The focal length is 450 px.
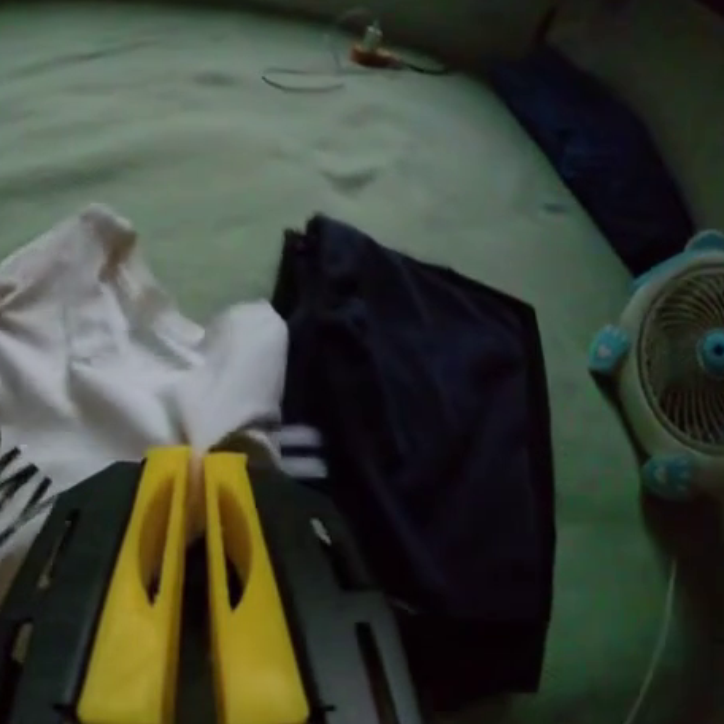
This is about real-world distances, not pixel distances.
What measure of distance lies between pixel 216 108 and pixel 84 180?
0.317 metres

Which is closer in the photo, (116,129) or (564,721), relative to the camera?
(564,721)

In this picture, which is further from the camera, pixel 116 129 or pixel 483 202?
pixel 483 202

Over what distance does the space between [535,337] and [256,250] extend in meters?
0.356

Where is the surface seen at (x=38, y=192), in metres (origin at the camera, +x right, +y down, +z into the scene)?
(-0.387, -0.244, 0.461)

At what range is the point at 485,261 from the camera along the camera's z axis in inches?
27.71

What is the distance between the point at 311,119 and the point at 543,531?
0.752 m

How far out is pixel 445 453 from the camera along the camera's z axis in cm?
38.2

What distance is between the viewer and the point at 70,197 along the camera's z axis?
0.473 m

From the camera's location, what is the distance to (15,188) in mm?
453

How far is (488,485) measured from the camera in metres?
0.403

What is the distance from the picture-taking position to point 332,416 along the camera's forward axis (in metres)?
0.339

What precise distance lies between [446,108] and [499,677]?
1184 millimetres

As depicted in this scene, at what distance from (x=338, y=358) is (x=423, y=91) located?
106.6 centimetres

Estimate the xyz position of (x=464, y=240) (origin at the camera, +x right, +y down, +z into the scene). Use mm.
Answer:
(166, -191, 715)

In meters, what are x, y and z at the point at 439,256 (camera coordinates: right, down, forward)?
(0.114, -0.151, 0.657)

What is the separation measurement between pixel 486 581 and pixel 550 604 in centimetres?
8.4

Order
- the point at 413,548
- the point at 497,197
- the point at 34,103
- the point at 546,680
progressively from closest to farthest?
1. the point at 413,548
2. the point at 546,680
3. the point at 34,103
4. the point at 497,197

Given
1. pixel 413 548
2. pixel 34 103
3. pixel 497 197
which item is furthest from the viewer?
pixel 497 197

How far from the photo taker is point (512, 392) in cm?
48.4

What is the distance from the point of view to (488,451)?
42.3 cm

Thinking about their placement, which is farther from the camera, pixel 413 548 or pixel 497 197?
pixel 497 197

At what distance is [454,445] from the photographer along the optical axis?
1.293 feet
